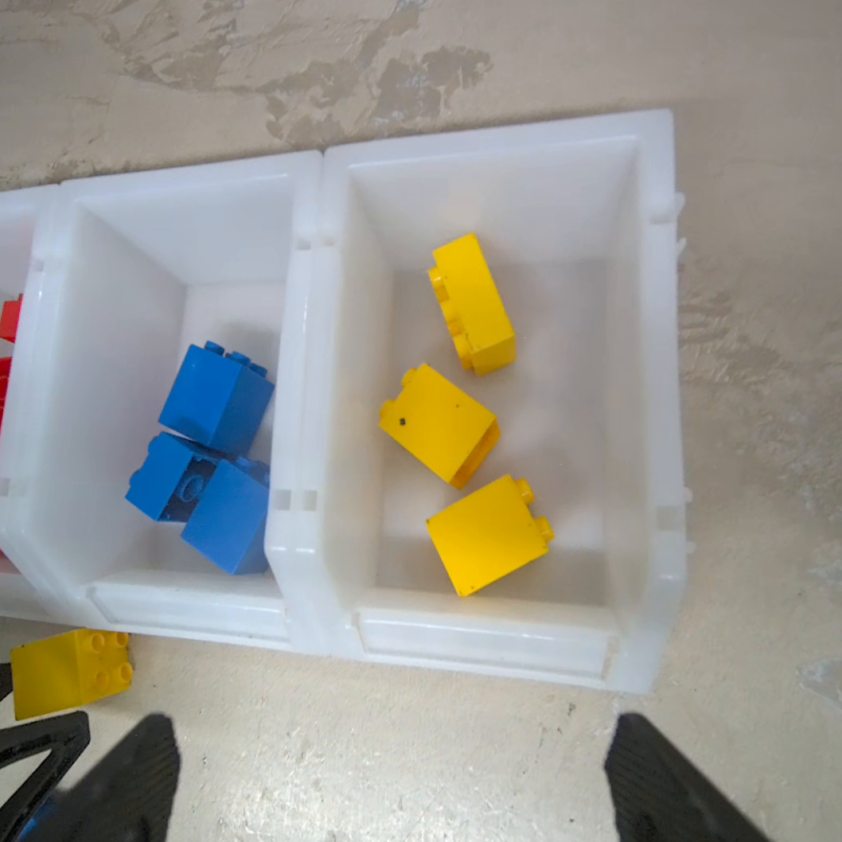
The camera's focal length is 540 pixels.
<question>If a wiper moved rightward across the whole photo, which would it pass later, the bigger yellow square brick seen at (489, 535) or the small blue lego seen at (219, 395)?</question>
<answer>the bigger yellow square brick</answer>
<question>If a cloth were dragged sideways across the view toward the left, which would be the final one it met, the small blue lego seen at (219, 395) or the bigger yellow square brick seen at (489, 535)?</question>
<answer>the small blue lego</answer>
